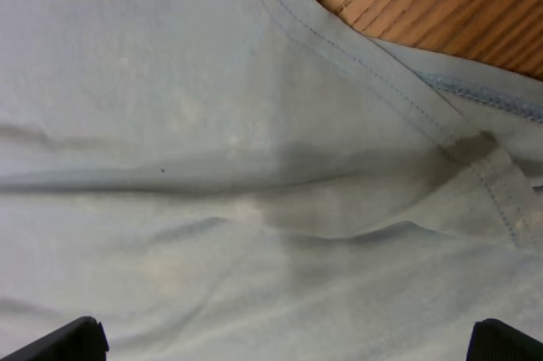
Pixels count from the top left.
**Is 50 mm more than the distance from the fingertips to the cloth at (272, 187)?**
no

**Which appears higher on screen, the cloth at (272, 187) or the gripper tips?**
the cloth at (272, 187)

